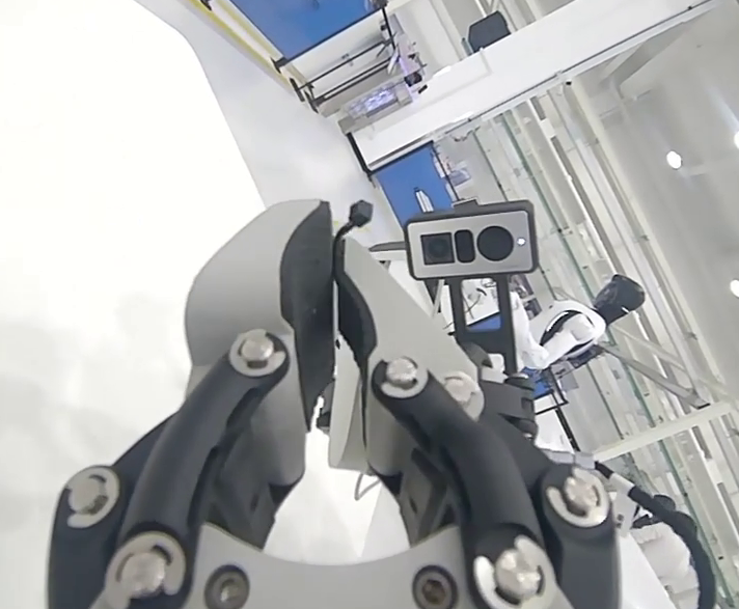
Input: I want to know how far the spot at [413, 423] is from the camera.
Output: About 9.3 cm.
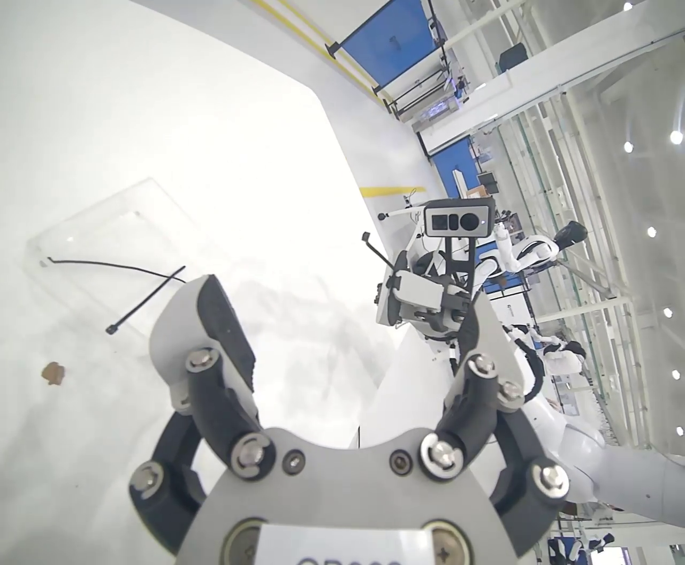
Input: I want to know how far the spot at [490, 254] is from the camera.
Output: About 246.6 cm.
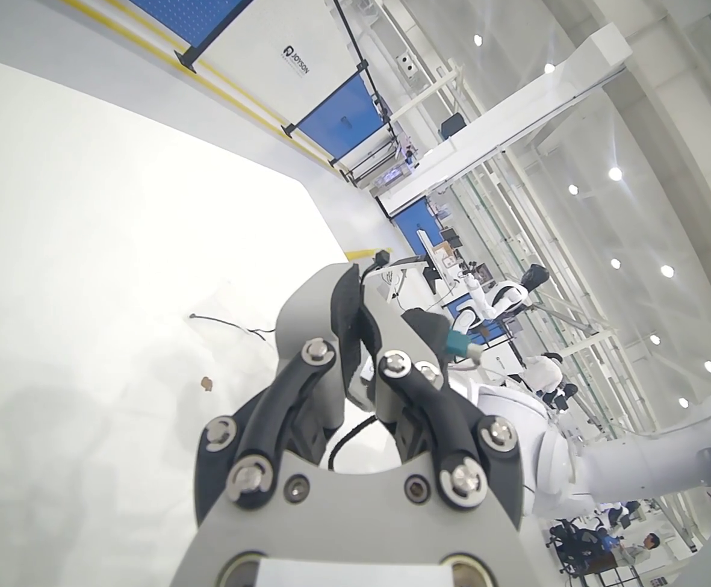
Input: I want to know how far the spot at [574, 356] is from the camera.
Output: About 514.2 cm.
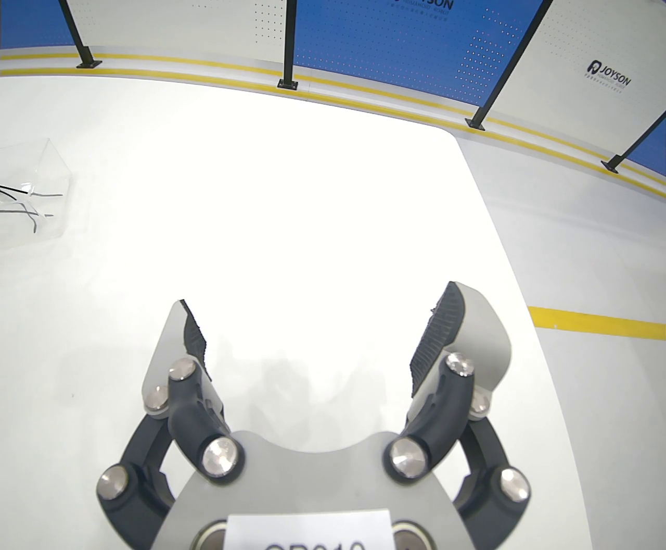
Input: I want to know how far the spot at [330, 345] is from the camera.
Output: About 20.1 cm.
